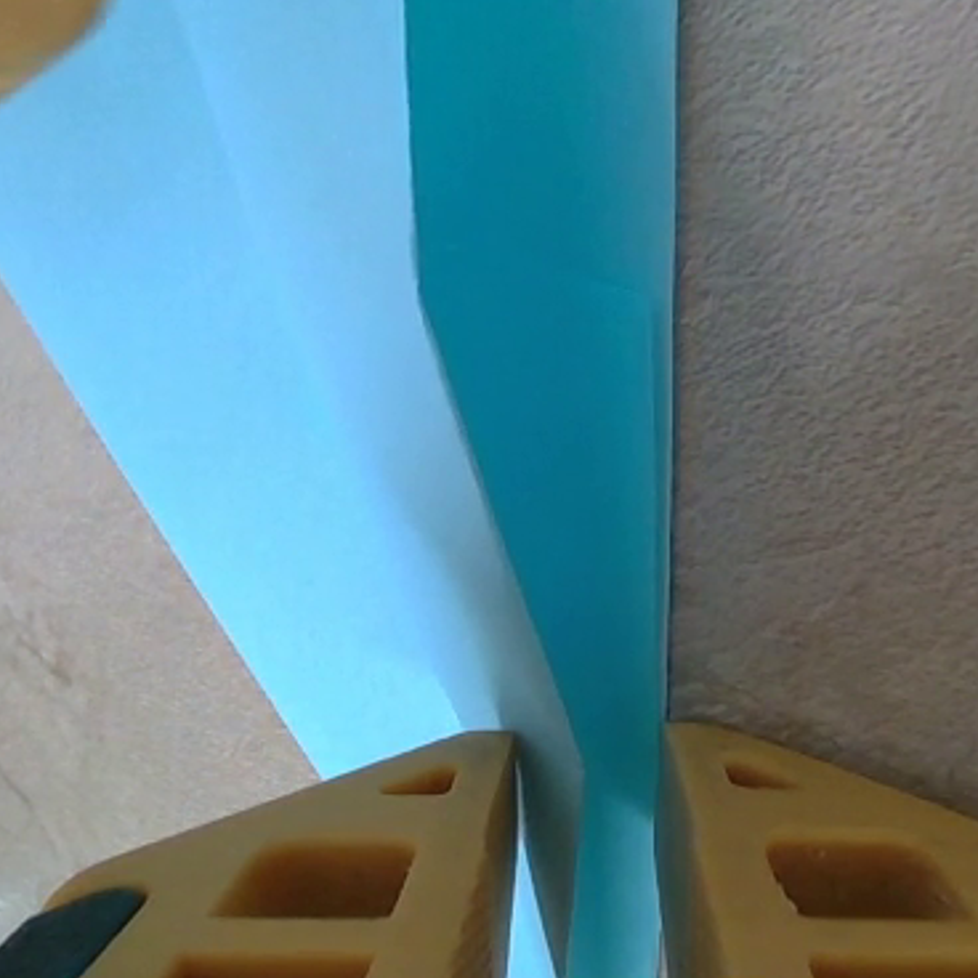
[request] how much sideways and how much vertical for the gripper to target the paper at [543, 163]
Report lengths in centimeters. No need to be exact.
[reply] 0 left / 5 up
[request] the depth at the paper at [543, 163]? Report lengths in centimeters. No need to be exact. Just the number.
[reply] 7
